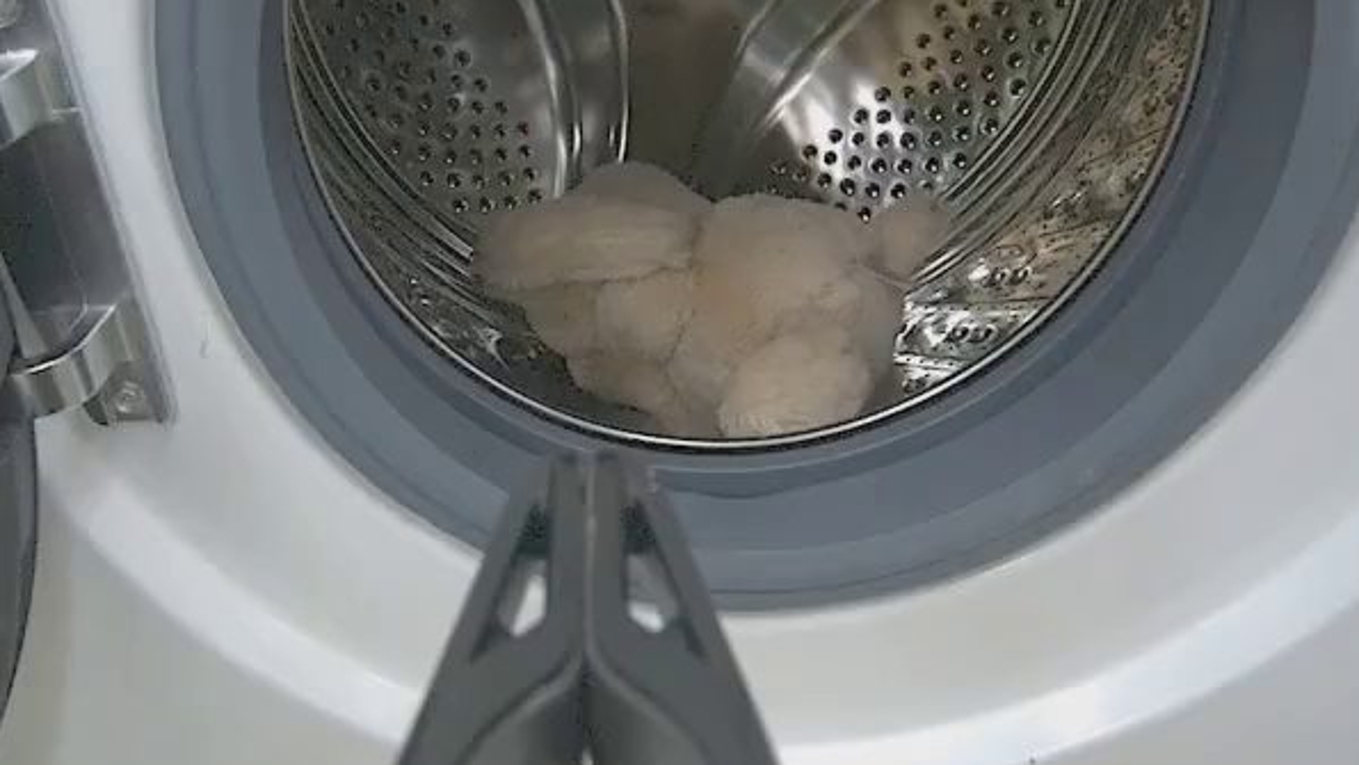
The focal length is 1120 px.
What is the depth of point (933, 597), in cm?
39.5
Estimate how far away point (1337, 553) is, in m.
0.370
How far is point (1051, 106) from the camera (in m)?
0.682
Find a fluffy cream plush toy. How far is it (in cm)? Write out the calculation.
Location: (716, 309)
Endpoints: (480, 277), (899, 328)
Size in the image = √((899 − 480)² + (328 − 277)²) = 422 px
Physical size ≈ 20.6 cm
Depth = focal length × physical size ÷ size in the image = 1120 × 20.6 ÷ 422 = 54.7 cm
